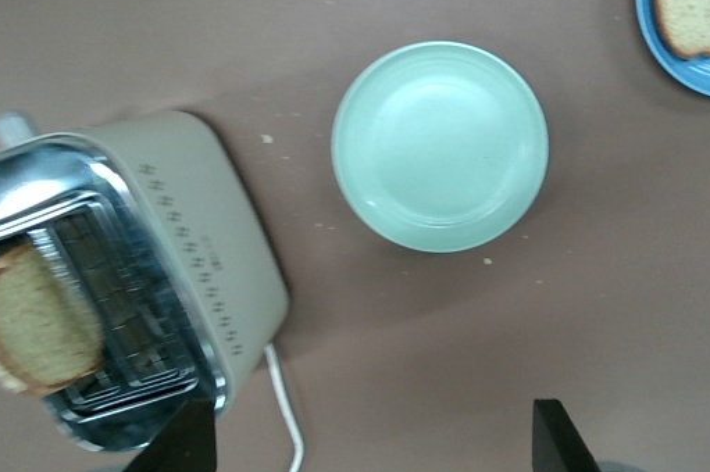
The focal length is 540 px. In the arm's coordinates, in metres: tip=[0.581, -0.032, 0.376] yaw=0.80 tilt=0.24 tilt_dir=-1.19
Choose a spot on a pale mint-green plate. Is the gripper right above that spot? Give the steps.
Pale mint-green plate: at (441, 132)
Spot straight below the gripper: (436, 156)
Error right in the picture ≈ 0.005 m
Error up in the picture ≈ 0.023 m
Picture right, in the arm's axes = (cos(yaw), sin(yaw)) = (cos(0.80), sin(0.80)) = (0.697, 0.717)
Picture up, in the arm's axes = (-sin(yaw), cos(yaw)) = (-0.717, 0.697)
Move = error right · picture right + error up · picture up = 0.005 · (0.697, 0.717) + 0.023 · (-0.717, 0.697) = (-0.013, 0.020) m
Target = tip + move = (0.581, -0.032) + (-0.013, 0.020) = (0.568, -0.012) m
Length of the move = √((-0.013)² + 0.020²) = 0.024 m
Lined up (within 0.02 m)? 0.024 ≥ 0.02, so no
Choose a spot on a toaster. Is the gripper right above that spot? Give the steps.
Toaster: at (135, 208)
Spot straight below the gripper: (436, 156)
Error right in the picture ≈ -0.201 m
Error up in the picture ≈ 0.000 m
Picture right, in the arm's axes = (cos(yaw), sin(yaw)) = (cos(0.80), sin(0.80)) = (0.697, 0.717)
Picture up, in the arm's axes = (-sin(yaw), cos(yaw)) = (-0.717, 0.697)
Move = error right · picture right + error up · picture up = -0.201 · (0.697, 0.717) + 0.000 · (-0.717, 0.697) = (-0.140, -0.144) m
Target = tip + move = (0.581, -0.032) + (-0.140, -0.144) = (0.441, -0.176) m
Length of the move = √((-0.140)² + (-0.144)²) = 0.201 m
Lined up (within 0.02 m)? 0.201 ≥ 0.02, so no
